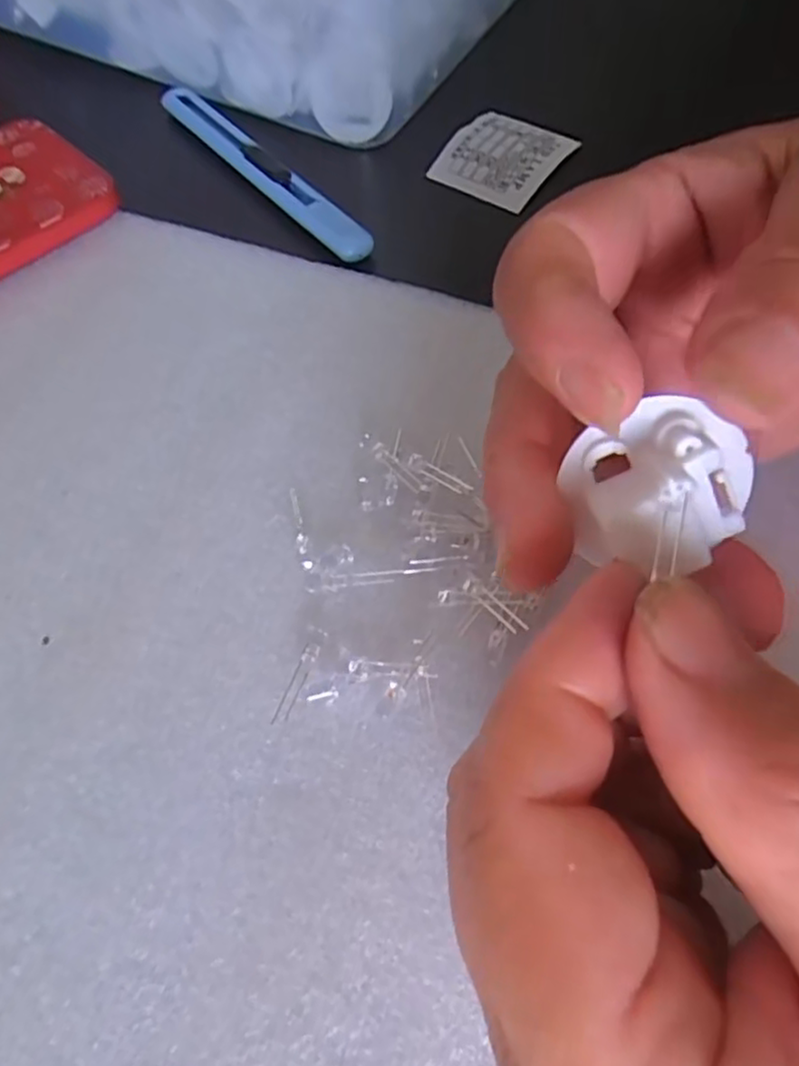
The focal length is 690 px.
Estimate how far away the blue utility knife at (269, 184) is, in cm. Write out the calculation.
Edge pixels: (166, 90), (368, 257)
True size parallel to the image plane ~ 10.3 cm
Size in the image = sqrt((368 - 166)**2 + (257 - 90)**2) = 262 px
Distance from the camera = focal length * true size / size in the image = 690 * 10.3 / 262 = 27.1 cm
